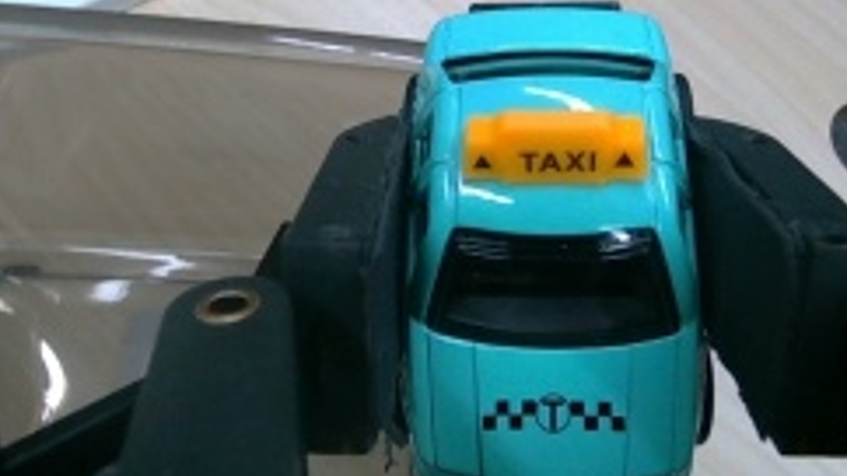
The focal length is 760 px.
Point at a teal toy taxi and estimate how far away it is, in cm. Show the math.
Location: (547, 271)
Endpoints: (411, 253), (691, 253)
Apparent size = 691 - 411 = 280 px
Real size ≈ 3.1 cm
Depth = focal length * real size / apparent size = 760 * 3.1 / 280 = 8.4 cm
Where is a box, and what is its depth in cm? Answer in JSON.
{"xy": [5, 232], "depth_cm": 28.8}
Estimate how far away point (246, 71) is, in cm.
19.7
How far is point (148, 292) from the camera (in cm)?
28.4
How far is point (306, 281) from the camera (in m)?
0.07
